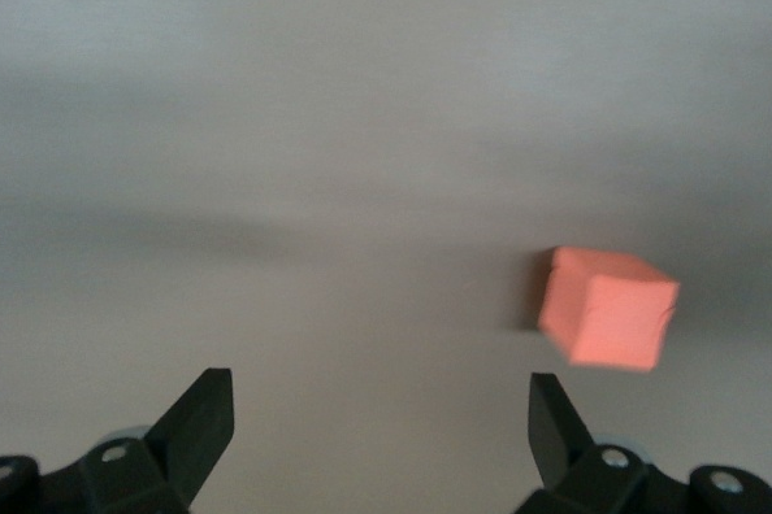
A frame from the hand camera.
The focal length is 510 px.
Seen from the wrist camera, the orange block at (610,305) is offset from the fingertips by 0.131 m to the right.
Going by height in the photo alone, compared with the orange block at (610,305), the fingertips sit lower.
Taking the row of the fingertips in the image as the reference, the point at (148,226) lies above it.
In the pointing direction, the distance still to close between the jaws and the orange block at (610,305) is 0.145 m.
